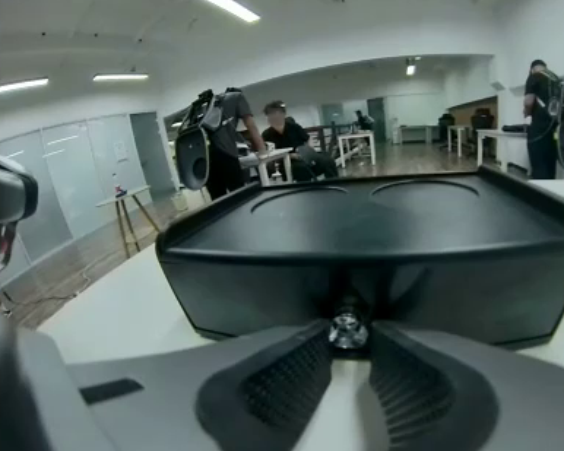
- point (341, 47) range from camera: 125.2 in
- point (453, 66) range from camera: 134.6 in
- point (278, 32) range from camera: 137.9 in
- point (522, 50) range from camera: 50.8 in
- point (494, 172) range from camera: 4.4 in
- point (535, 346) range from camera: 2.7 in
